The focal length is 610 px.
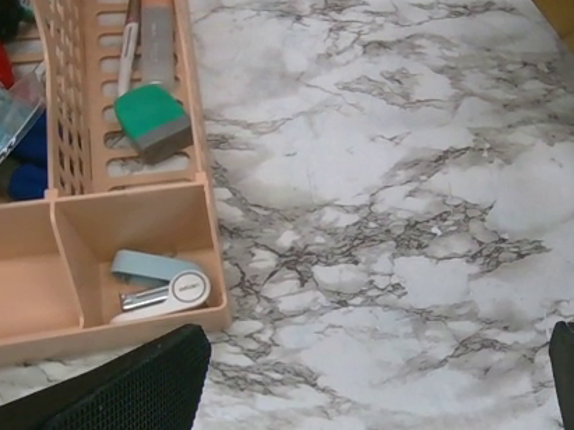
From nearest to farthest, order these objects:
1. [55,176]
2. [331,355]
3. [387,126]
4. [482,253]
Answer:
[55,176] → [331,355] → [482,253] → [387,126]

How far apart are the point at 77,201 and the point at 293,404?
0.585ft

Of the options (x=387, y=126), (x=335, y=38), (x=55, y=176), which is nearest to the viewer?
(x=55, y=176)

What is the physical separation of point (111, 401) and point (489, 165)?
429mm

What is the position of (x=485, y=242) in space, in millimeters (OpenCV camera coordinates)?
(152, 20, 448)

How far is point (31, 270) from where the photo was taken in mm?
410

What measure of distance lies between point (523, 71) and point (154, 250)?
35.0 cm

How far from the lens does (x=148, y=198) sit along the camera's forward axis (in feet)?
1.230

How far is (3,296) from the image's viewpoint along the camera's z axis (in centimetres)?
40.4

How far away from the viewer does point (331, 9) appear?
1.823 feet

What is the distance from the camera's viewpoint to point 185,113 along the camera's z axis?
18.24 inches

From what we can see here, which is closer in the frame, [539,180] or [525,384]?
[525,384]

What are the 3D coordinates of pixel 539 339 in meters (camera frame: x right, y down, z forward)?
(0.183, 0.091, 0.412)

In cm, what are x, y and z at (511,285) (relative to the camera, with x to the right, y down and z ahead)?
(16.8, 5.2, 43.1)

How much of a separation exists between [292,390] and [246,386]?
3.0cm

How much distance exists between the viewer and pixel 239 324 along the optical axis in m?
0.421

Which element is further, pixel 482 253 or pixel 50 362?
pixel 482 253

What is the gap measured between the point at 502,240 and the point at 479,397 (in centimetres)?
12.4

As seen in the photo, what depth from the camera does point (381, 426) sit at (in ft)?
1.269

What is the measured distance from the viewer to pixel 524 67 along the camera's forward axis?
1.736 ft

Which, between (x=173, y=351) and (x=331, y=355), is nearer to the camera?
(x=173, y=351)

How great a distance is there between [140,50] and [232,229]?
6.70 inches

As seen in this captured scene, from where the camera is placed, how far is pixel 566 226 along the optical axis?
0.454 meters
